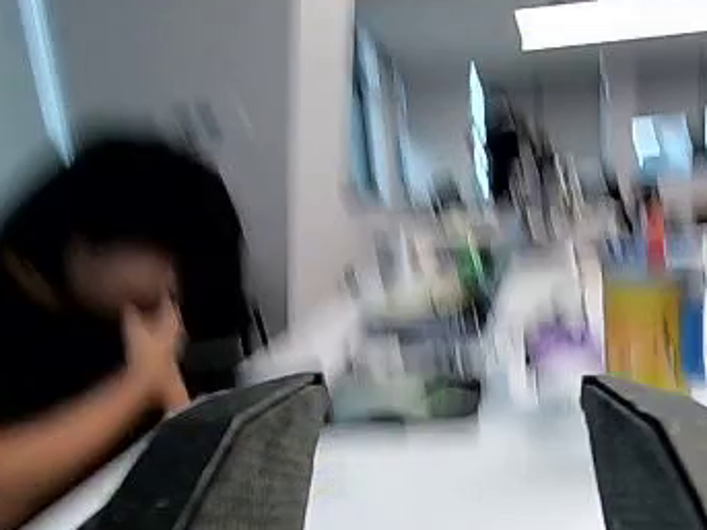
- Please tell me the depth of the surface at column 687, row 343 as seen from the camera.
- 47.6 cm.
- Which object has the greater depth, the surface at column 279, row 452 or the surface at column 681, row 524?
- The surface at column 279, row 452.
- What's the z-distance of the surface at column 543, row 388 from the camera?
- 64.9 cm.
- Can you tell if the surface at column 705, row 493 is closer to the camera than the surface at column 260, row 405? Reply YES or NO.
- YES.
